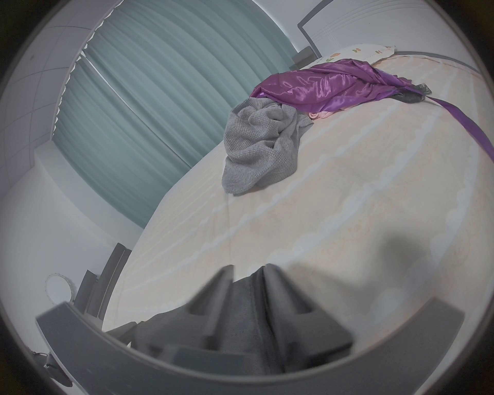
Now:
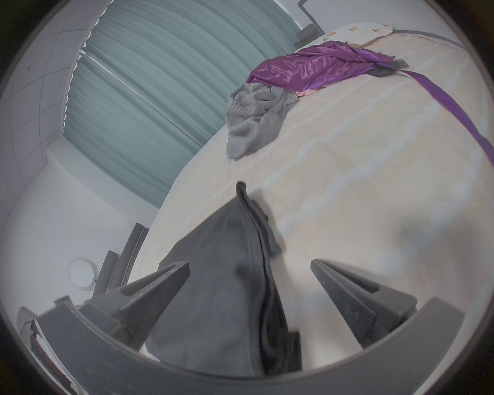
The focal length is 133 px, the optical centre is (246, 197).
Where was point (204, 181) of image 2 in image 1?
[193, 216]
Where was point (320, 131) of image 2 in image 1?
[366, 169]
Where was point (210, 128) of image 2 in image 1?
[201, 149]
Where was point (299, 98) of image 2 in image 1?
[312, 121]
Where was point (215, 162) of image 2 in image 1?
[207, 191]
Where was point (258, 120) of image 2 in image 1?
[271, 146]
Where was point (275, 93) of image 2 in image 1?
[286, 113]
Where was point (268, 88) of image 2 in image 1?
[279, 106]
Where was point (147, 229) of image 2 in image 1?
[129, 250]
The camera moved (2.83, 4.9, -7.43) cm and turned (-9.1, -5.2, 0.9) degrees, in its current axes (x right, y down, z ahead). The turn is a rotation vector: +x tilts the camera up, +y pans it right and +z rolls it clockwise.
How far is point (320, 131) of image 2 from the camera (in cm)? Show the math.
Same point in image 1: (366, 169)
Lens distortion: too large to triangulate
Depth ≈ 16.5 cm
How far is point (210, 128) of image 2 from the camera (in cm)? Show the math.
Same point in image 1: (201, 149)
Lens distortion: too large to triangulate
Depth ≈ 141.4 cm
